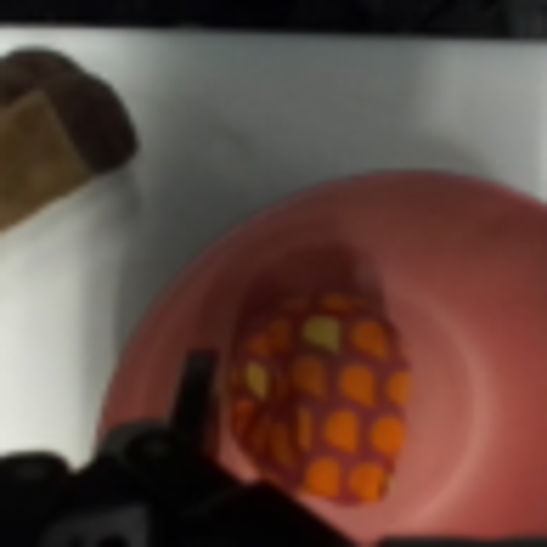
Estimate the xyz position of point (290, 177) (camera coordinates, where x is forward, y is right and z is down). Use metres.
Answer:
(0.247, 0.006, -0.035)

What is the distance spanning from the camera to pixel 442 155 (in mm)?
251

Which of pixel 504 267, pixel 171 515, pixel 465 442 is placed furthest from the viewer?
pixel 465 442

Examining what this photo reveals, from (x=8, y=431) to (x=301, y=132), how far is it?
0.15m

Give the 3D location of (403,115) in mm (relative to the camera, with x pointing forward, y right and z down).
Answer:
(249, 47, -58)

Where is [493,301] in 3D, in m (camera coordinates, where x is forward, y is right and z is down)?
(0.243, 0.079, 0.010)

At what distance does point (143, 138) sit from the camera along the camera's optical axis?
0.789 feet

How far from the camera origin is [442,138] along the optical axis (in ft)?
0.82

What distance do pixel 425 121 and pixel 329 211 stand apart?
0.195 feet

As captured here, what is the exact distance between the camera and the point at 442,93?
0.818 feet

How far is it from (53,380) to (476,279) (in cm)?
15.4

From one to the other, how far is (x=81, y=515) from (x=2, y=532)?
0.01 m

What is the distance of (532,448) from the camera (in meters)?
0.24

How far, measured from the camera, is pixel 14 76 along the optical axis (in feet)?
0.74

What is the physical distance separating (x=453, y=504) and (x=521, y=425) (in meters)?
0.04

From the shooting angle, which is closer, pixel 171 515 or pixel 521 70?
pixel 171 515

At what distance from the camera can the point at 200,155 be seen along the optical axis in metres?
0.24

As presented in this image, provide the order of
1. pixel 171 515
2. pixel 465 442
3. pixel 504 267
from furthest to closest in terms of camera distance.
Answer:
pixel 465 442
pixel 504 267
pixel 171 515

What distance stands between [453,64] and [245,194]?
9.0 cm

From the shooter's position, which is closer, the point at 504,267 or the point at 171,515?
the point at 171,515

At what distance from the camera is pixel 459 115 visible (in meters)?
0.25

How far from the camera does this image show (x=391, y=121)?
24.8cm
